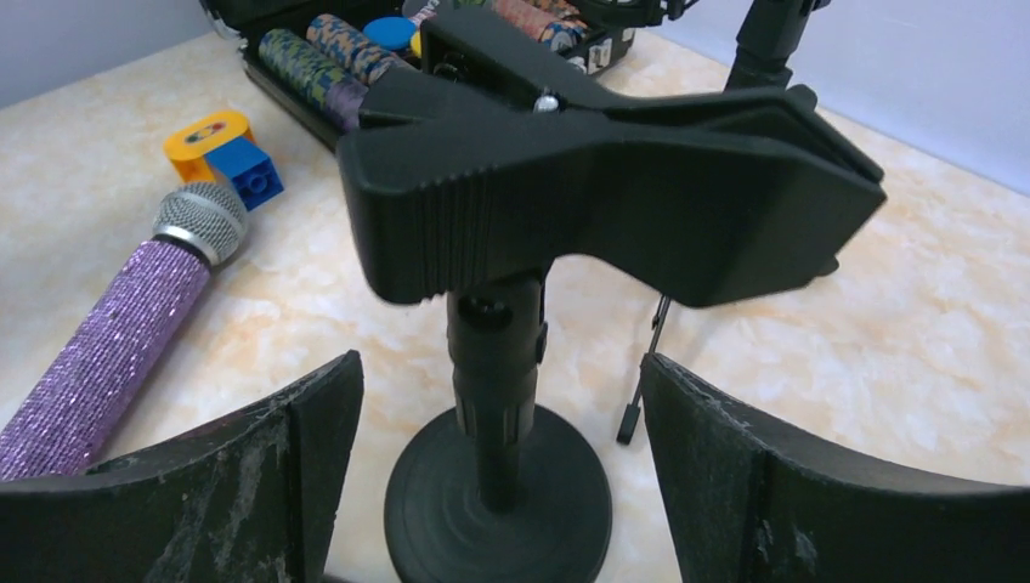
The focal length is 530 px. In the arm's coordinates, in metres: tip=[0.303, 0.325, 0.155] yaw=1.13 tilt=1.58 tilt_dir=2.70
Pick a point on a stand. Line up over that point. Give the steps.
Stand: at (498, 494)
Going straight down, the gripper lands at: (501, 367)
Gap right in the image ≈ -0.001 m
Gap up in the image ≈ -0.003 m
Image right, in the arm's axes = (cos(yaw), sin(yaw)) = (cos(1.13), sin(1.13)) = (0.427, 0.904)
Image up, in the arm's axes = (-sin(yaw), cos(yaw)) = (-0.904, 0.427)
Move = gap right · image right + gap up · image up = -0.001 · (0.427, 0.904) + (-0.003) · (-0.904, 0.427) = (0.002, -0.002) m
New position = tip + move = (0.303, 0.325) + (0.002, -0.002) = (0.305, 0.323) m
Distance to move = √(0.002² + (-0.002)²) = 0.003 m
Lined up before the move (within 0.02 m)? 0.003 < 0.02, so yes
